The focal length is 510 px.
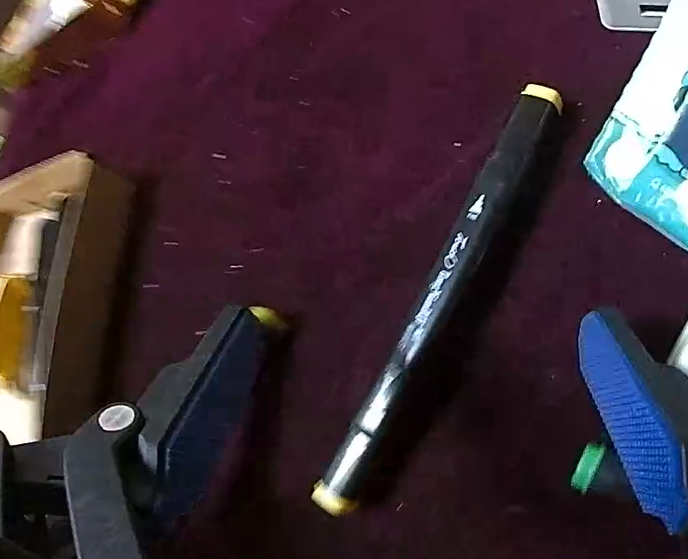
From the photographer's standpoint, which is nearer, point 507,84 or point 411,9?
point 507,84

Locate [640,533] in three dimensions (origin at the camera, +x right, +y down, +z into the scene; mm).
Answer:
(74, 72, 108)

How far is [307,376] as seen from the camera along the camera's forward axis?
0.583 feet

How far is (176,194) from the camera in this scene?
24.9 cm

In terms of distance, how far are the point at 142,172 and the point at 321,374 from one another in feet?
0.565

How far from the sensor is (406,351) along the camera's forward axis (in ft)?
0.488

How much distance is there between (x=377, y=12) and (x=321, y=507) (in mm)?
203

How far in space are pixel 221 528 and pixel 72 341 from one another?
116 mm

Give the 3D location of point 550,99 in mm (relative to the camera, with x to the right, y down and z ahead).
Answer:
(64, -55, 144)

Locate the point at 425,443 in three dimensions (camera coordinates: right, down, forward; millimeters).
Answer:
(23, 50, 149)

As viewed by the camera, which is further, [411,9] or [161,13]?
[161,13]

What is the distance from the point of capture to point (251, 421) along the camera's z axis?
186 millimetres

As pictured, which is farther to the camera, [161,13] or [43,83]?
[43,83]

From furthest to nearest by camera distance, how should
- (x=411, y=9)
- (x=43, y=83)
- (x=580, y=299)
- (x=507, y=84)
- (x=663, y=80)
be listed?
(x=43, y=83) → (x=411, y=9) → (x=507, y=84) → (x=580, y=299) → (x=663, y=80)

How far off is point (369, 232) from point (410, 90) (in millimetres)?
58

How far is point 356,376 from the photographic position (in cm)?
16.8

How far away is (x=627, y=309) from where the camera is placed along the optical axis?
126 mm

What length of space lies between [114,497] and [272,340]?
4.97 inches

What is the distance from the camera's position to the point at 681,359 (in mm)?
91

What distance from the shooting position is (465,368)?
5.84 inches

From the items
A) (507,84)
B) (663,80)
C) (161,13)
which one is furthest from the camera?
(161,13)

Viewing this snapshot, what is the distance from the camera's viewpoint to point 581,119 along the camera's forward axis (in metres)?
0.146

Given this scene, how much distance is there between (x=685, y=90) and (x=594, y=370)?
75 mm
